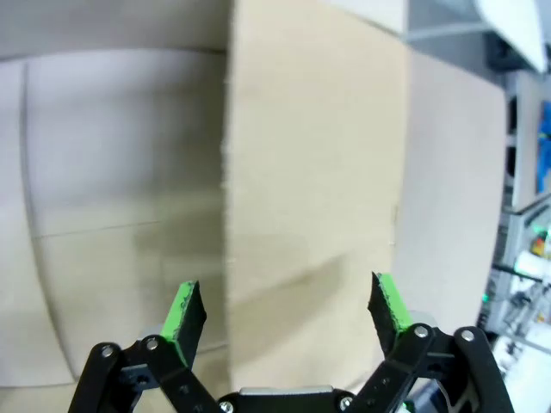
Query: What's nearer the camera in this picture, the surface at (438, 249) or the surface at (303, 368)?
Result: The surface at (303, 368)
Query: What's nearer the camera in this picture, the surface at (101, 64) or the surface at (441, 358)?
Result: The surface at (441, 358)
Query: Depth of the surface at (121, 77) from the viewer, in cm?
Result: 17.5 centimetres
